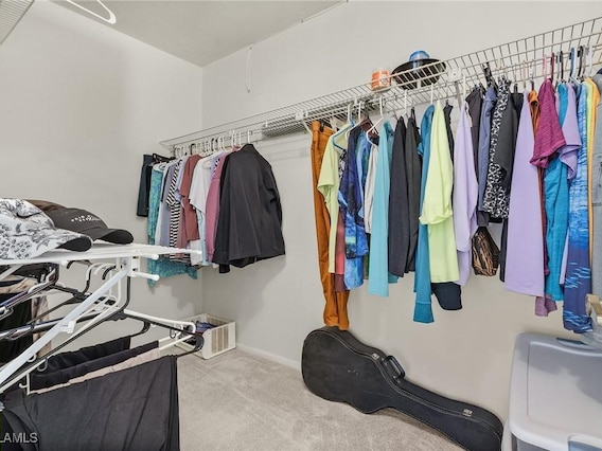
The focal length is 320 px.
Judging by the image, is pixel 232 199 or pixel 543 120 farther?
pixel 232 199

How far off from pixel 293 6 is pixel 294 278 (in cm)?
189

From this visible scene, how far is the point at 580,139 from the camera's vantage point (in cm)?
97

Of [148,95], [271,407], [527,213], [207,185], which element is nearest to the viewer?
[527,213]

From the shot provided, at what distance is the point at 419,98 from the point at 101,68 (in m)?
2.27

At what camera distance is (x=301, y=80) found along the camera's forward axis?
7.52 feet

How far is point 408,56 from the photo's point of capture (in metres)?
1.84

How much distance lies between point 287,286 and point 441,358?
112 centimetres

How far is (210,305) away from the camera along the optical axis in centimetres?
292

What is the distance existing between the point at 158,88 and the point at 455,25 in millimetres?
2269

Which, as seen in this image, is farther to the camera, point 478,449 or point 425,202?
point 478,449

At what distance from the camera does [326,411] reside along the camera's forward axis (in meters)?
1.80

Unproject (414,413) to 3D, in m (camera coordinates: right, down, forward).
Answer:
(0.58, 0.96, 1.62)

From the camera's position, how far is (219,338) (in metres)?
2.56

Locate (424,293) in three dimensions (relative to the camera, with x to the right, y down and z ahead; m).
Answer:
(0.49, 0.27, 1.25)

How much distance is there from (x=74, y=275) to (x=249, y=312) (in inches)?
49.9

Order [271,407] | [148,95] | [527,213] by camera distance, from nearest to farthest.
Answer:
[527,213] < [271,407] < [148,95]

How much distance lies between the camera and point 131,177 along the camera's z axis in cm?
256

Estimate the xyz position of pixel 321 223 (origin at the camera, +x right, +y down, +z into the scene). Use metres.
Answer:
(0.11, -0.01, 1.75)

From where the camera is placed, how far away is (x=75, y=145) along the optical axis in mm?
2249

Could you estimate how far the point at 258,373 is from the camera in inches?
88.3

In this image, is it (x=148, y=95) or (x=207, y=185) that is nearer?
(x=207, y=185)

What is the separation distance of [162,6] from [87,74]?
731 mm
